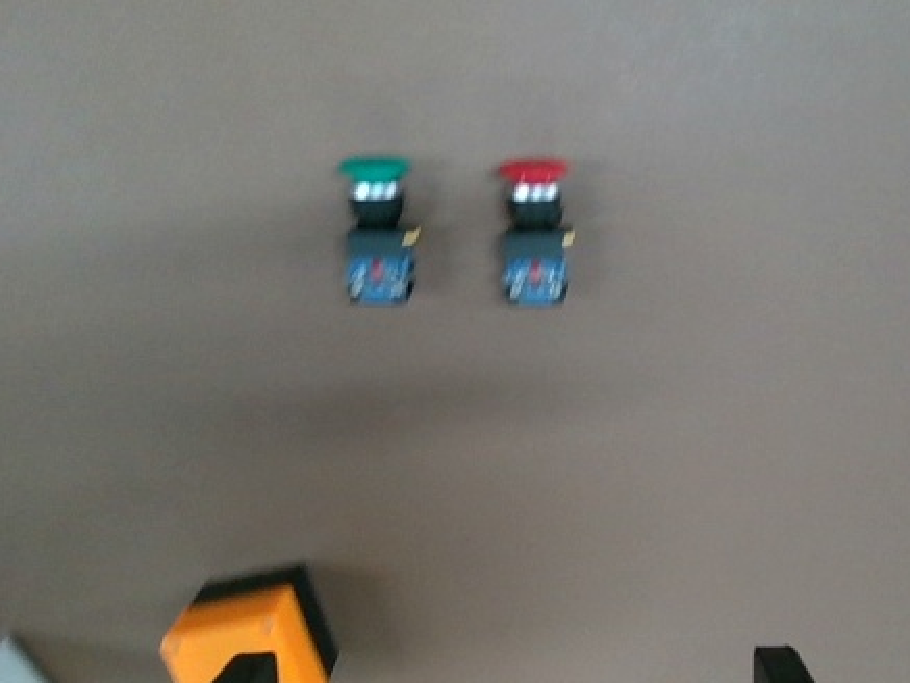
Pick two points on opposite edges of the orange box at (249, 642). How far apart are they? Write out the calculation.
Physical size ≈ 10.2 cm
Edge pixels: (174, 624), (332, 663)
Size in the image = sqrt((332 - 174)^2 + (663 - 624)^2) = 163 px
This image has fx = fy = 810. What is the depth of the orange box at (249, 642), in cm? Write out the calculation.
Distance = focal length * physical size / size in the image = 810 * 10.2 / 163 = 50.7 cm
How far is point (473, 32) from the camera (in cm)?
43.5
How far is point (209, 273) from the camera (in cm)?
47.3
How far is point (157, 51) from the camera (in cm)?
43.5
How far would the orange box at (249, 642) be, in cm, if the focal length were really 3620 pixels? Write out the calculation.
Distance = focal length * physical size / size in the image = 3620 * 10.2 / 163 = 226.5 cm
